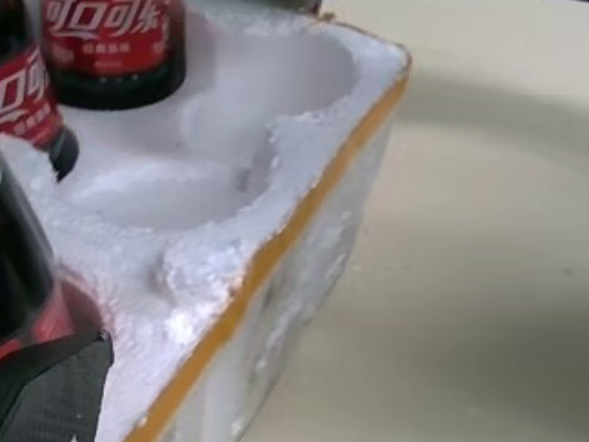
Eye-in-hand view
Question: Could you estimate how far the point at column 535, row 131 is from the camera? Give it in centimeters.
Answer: 46.5 centimeters

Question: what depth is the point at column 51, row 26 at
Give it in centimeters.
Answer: 28.4 centimeters

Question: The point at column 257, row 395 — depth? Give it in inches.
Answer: 9.7 inches

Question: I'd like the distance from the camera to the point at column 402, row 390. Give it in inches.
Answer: 11.0 inches

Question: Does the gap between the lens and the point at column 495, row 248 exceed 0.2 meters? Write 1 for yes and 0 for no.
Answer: 1

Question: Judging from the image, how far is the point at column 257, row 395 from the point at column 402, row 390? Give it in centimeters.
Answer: 6.4 centimeters

